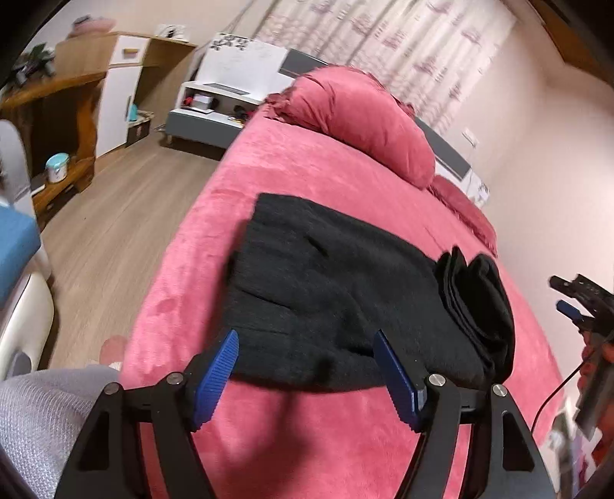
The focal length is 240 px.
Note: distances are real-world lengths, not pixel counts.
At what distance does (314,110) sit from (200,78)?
1.115 meters

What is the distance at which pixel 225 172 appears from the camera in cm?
34.5

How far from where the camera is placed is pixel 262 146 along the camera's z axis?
0.478m

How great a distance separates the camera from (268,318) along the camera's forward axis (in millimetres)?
143

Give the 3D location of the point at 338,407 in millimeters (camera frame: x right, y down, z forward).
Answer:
(26, 109, 160)

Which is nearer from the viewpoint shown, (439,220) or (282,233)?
(282,233)

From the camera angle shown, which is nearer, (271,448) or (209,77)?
(271,448)

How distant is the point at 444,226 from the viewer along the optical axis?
0.745 m

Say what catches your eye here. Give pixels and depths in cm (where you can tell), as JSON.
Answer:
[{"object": "pink bed", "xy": [291, 172], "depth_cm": 42.2}, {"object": "black knit garment", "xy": [337, 284], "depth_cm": 19.4}, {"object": "pink pillow", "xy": [361, 119], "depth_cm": 83.6}, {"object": "white cabinet", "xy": [215, 111], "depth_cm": 126.5}, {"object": "wooden shelf", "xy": [49, 126]}]

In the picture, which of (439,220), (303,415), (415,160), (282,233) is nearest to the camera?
(303,415)

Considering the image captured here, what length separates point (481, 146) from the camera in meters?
1.681

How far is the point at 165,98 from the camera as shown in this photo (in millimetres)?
1206

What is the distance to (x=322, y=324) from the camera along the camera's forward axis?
6.48 inches

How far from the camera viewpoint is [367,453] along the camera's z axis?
0.137 metres

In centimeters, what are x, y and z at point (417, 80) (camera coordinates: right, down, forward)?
(88.3, -146.5, 125.5)

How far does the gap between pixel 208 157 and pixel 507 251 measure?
2.754 metres

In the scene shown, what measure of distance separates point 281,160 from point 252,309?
1.295 ft

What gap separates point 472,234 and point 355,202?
1.104m
